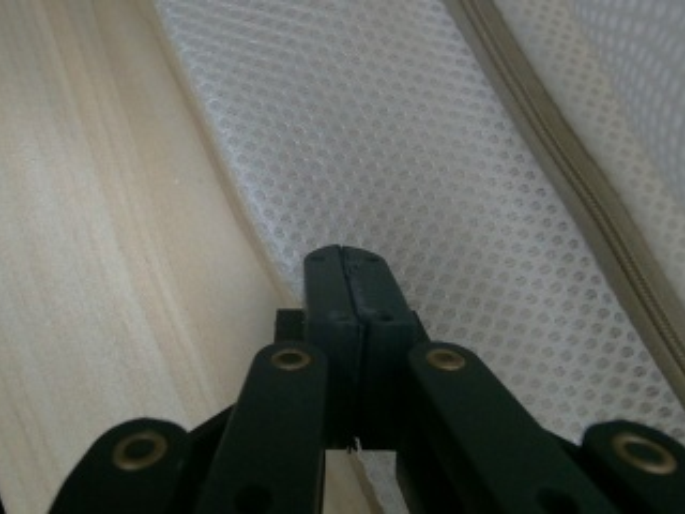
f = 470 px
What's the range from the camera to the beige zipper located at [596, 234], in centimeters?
The depth is 10.4 cm.

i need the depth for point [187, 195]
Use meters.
Depth: 0.109 m.

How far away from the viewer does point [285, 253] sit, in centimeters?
Estimated at 9.6 cm.

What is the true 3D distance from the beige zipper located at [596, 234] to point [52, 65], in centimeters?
The distance is about 13.5 cm.

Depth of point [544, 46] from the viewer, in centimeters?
Roughly 10.7 cm from the viewpoint.

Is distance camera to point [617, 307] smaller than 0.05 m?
No

